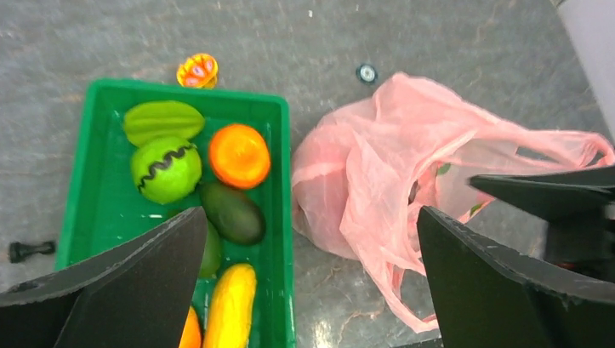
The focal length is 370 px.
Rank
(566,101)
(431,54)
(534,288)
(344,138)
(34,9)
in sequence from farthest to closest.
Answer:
(566,101) → (431,54) → (34,9) → (344,138) → (534,288)

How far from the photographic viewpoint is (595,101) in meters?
0.779

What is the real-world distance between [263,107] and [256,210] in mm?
146

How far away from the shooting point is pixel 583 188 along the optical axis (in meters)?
0.242

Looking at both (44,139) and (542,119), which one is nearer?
(44,139)

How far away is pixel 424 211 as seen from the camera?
0.139 meters

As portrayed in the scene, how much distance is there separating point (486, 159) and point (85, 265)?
0.506 metres

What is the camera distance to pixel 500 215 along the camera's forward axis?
0.610 m

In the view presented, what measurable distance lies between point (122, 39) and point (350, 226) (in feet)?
1.404

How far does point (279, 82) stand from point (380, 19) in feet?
0.843

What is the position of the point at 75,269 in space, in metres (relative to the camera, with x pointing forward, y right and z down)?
(0.088, -0.055, 0.022)

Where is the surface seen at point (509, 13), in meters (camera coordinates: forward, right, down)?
(0.800, 0.450, -0.359)

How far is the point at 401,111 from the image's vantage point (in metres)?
0.516

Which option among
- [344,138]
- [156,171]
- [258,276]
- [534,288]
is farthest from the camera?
[258,276]

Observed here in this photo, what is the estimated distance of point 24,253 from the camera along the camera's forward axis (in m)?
0.408

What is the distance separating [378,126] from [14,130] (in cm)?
45.9

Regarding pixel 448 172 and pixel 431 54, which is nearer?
pixel 448 172

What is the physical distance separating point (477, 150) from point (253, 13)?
0.418 meters

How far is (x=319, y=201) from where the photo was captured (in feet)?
1.477

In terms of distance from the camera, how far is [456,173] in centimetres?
53.7

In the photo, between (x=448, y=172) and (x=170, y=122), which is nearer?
(x=170, y=122)

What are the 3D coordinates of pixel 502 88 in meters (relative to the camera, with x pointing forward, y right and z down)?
(0.714, 0.386, -0.170)

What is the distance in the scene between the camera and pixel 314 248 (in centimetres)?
51.0
